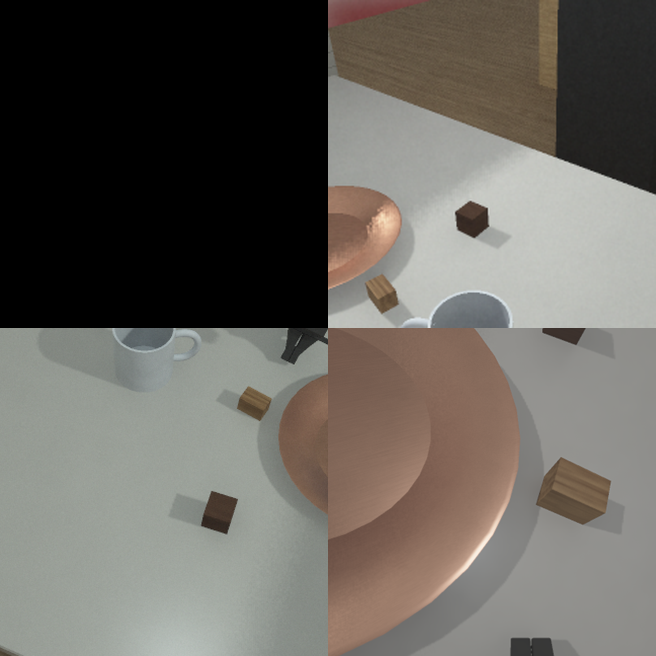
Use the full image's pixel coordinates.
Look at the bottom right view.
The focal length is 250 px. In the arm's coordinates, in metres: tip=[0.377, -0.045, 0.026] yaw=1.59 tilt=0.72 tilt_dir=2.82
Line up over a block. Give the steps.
Block: at (574, 492)
Spot straight below the gripper: (524, 640)
Gap right in the image ≈ 0.023 m
Gap up in the image ≈ 0.082 m
Image right, in the arm's axes = (cos(yaw), sin(yaw)) = (cos(1.59), sin(1.59)) = (-0.019, 1.000)
Image up, in the arm's axes = (-sin(yaw), cos(yaw)) = (-1.000, -0.019)
Move = gap right × image right + gap up × image up = 0.023 × (-0.019, 1.000) + 0.082 × (-1.000, -0.019) = (-0.082, 0.021) m
Target = tip + move = (0.377, -0.045) + (-0.082, 0.021) = (0.295, -0.024) m
Distance to move = √((-0.082)² + 0.021²) = 0.085 m
Lined up to begin with (within 0.02 m)? 0.085 ≥ 0.02, so no
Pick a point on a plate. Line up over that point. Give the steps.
Plate: at (369, 481)
Spot straight below the gripper: (524, 640)
Gap right in the image ≈ -0.089 m
Gap up in the image ≈ 0.082 m
Image right, in the arm's axes = (cos(yaw), sin(yaw)) = (cos(1.59), sin(1.59)) = (-0.019, 1.000)
Image up, in the arm's axes = (-sin(yaw), cos(yaw)) = (-1.000, -0.019)
Move = gap right × image right + gap up × image up = -0.089 × (-0.019, 1.000) + 0.082 × (-1.000, -0.019) = (-0.080, -0.091) m
Target = tip + move = (0.377, -0.045) + (-0.080, -0.091) = (0.297, -0.136) m
Distance to move = √((-0.080)² + (-0.091)²) = 0.121 m
Lined up to begin with (within 0.02 m)? 0.121 ≥ 0.02, so no
